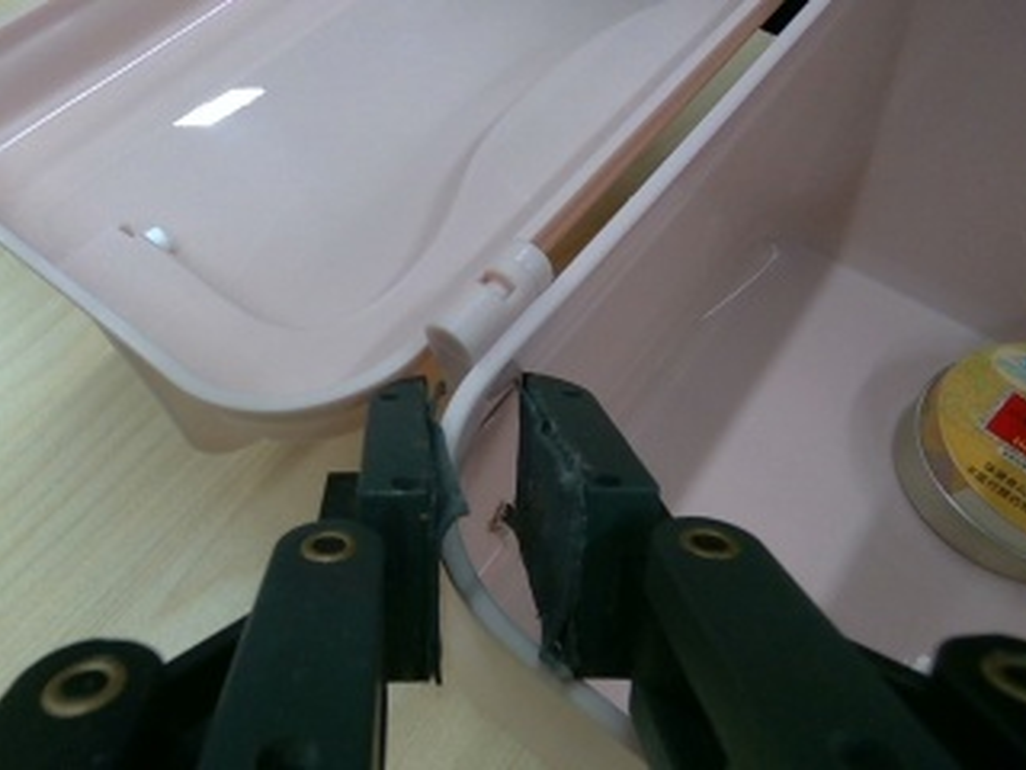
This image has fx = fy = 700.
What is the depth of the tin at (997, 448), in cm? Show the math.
Real size ≈ 7.2 cm
Endpoints: (997, 344), (997, 572)
Size in pixels = 572 - 344 = 228 px
Distance = focal length · real size / size in pixels = 700 · 7.2 / 228 = 22.1 cm
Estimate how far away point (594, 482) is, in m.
0.077
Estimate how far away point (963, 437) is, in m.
0.208
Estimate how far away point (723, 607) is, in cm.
6.1
